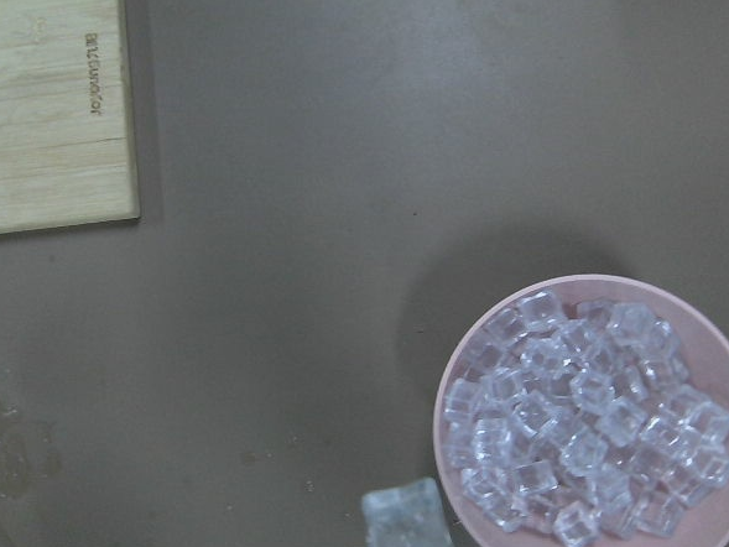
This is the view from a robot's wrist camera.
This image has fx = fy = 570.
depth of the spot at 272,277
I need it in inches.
~18.5 in
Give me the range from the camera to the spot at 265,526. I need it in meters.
~0.460 m
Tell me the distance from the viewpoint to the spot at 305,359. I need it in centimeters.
~46.5 cm
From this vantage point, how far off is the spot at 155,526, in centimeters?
~46.6 cm
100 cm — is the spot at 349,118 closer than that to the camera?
yes
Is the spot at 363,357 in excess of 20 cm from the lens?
yes
